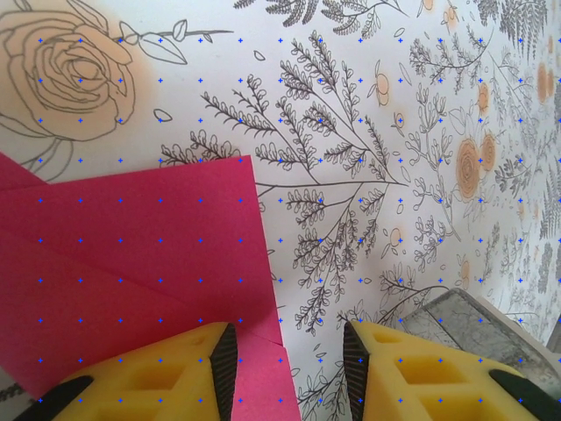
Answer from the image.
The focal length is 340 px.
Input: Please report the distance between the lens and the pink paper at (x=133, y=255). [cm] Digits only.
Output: 7.9
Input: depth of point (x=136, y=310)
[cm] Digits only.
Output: 8.1
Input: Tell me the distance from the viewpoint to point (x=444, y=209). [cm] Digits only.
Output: 19.8
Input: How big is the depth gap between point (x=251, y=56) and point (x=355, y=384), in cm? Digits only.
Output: 2.0
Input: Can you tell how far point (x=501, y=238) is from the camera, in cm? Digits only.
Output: 27.2
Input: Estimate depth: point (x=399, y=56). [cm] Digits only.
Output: 15.8
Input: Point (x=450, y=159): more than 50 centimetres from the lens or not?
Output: no
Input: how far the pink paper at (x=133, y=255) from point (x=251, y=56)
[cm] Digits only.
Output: 6.6
